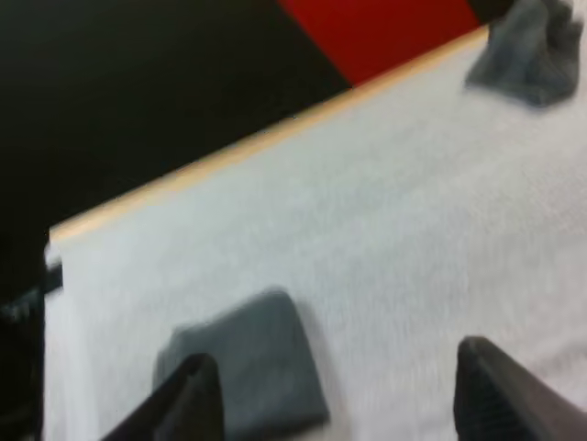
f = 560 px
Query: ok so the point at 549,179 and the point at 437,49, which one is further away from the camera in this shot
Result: The point at 437,49
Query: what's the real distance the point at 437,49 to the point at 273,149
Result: 36.6 centimetres
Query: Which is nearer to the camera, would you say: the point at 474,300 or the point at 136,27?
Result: The point at 474,300
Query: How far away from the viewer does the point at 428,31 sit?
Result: 100.3 centimetres
